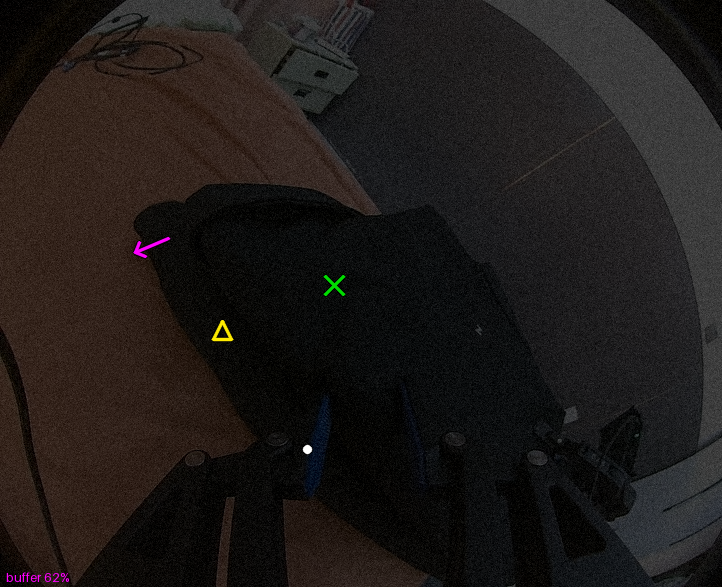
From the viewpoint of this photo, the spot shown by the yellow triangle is fifteen centimetres away.
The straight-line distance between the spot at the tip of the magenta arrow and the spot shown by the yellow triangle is nine centimetres.
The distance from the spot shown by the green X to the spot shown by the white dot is seven centimetres.
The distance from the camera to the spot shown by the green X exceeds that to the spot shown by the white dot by five centimetres.
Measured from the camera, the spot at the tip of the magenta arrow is fourteen centimetres away.
